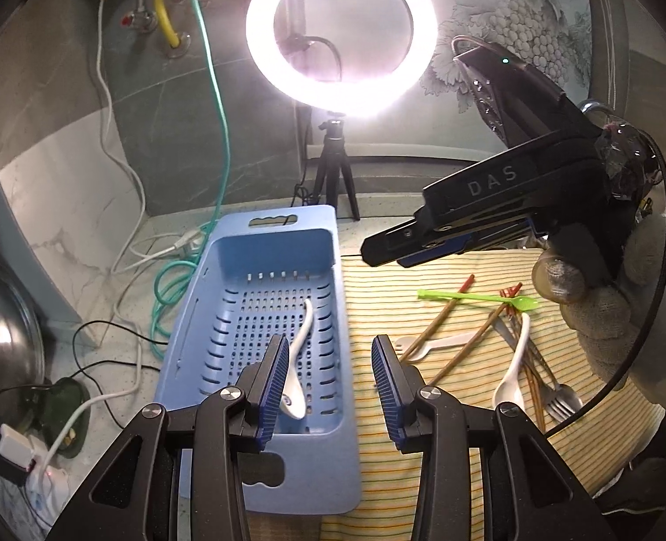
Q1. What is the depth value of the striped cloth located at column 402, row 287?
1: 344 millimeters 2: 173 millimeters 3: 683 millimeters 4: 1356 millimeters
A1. 1

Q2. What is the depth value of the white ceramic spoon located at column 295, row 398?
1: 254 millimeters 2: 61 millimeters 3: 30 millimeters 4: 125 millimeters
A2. 1

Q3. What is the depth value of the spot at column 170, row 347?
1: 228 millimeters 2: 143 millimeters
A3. 1

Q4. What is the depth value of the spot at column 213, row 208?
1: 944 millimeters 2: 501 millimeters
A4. 2

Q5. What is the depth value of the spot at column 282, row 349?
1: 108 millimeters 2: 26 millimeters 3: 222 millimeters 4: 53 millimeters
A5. 1

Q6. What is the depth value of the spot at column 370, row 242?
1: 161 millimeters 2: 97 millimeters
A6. 1

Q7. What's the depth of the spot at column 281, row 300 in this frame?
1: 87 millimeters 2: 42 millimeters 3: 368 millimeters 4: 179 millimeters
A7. 3

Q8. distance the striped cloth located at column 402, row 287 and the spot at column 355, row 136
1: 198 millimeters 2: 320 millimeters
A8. 2

